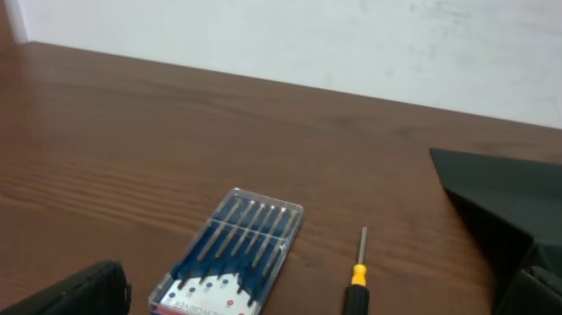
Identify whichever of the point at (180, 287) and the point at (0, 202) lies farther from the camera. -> The point at (0, 202)
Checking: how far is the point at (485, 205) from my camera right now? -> 33.7 centimeters
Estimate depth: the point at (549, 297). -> 7.7 centimeters
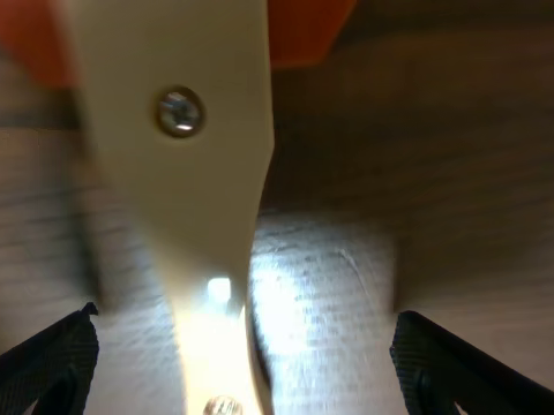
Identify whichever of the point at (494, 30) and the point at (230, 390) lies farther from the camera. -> The point at (230, 390)
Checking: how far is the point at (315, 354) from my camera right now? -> 10.7 centimeters
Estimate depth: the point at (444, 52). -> 7.7 centimeters
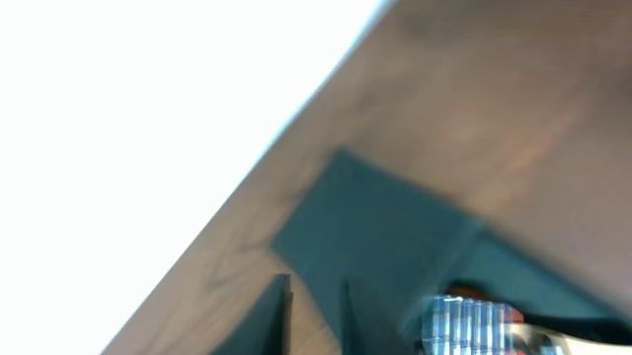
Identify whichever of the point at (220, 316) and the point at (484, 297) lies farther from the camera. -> The point at (220, 316)
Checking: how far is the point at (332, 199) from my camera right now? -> 47.2 centimeters
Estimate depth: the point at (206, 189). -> 53.8 centimeters
